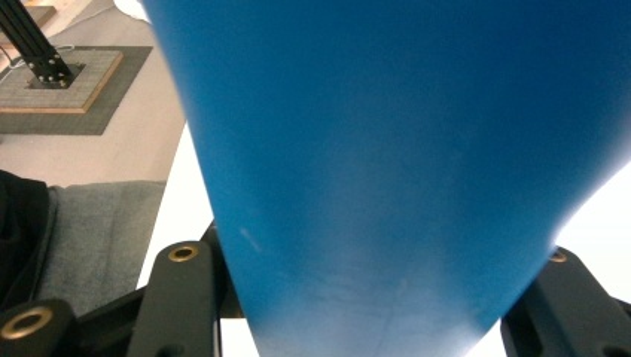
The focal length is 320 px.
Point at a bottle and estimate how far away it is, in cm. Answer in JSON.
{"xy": [386, 162], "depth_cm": 4.2}
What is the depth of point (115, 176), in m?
1.056
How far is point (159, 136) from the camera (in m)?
1.168
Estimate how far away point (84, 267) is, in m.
0.345
